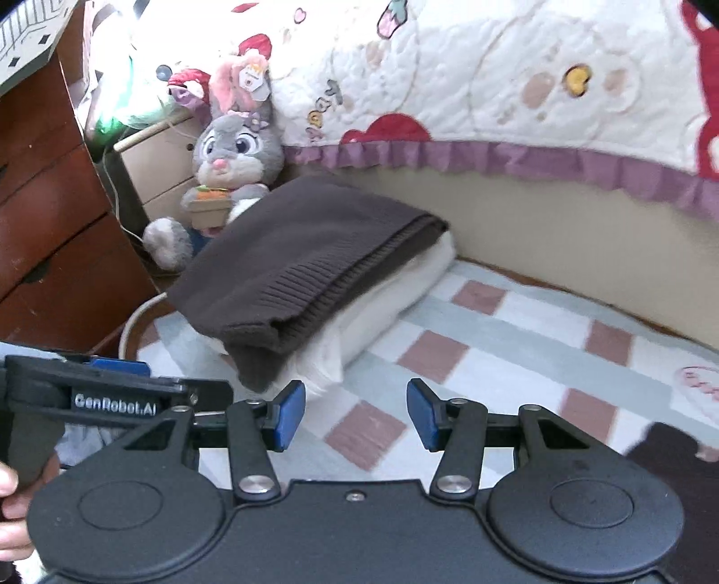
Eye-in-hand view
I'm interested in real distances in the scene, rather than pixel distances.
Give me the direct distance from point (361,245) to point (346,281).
66 mm.
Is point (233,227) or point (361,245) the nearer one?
Point (361,245).
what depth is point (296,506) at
52 mm.
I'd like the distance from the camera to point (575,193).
380 mm.
